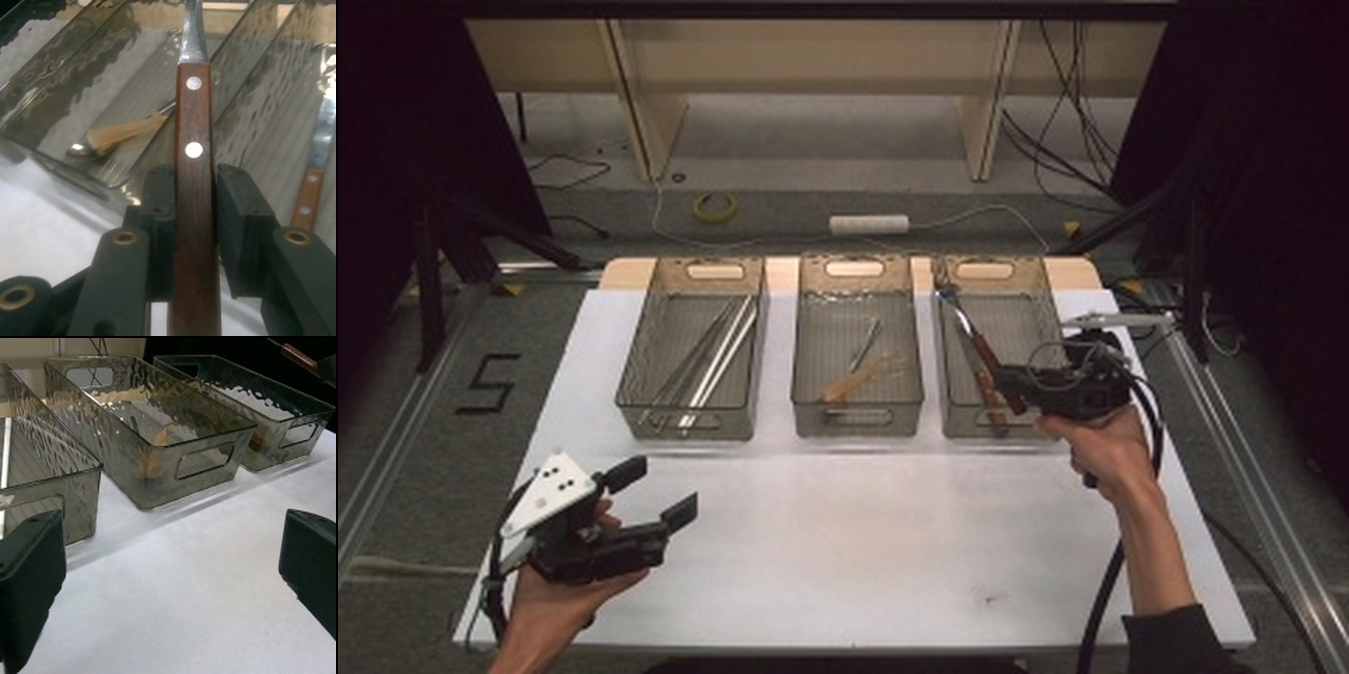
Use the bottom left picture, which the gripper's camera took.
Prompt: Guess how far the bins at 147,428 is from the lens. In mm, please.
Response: 465 millimetres

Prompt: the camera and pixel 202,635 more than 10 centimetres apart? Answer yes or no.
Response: Yes

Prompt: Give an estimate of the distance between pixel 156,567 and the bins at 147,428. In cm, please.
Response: 26.6 centimetres

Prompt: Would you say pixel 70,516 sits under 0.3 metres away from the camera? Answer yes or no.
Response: Yes

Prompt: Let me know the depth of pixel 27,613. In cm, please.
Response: 6.7 centimetres

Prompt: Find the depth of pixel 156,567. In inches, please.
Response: 10.4 inches

